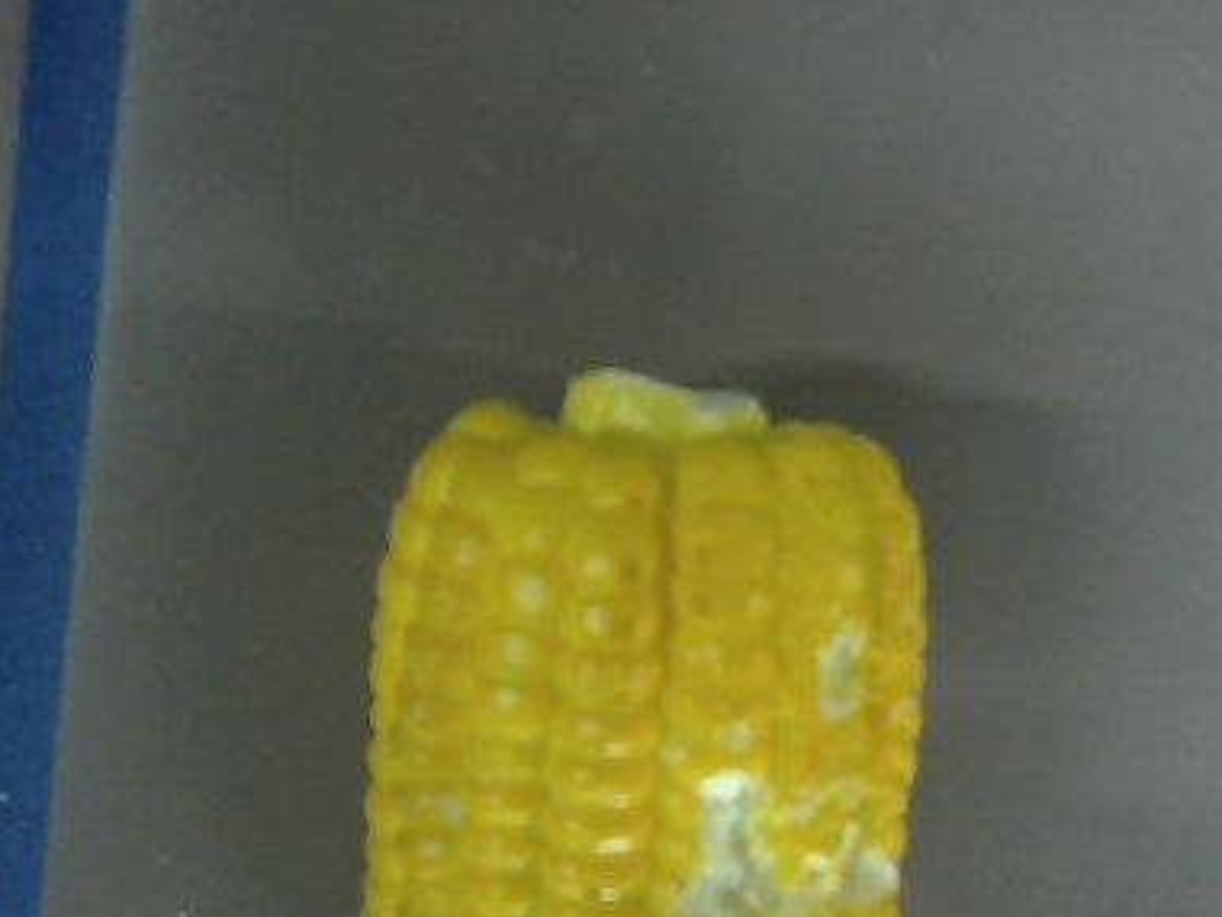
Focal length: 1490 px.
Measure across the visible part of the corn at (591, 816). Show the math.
Physical size: about 4.9 cm
Endpoints: (367, 806), (903, 831)
Apparent size = sqrt((903 - 367)^2 + (831 - 806)^2) = 537 px
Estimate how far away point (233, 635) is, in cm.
16.7
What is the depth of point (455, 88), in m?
0.16
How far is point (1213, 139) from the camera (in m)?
0.16
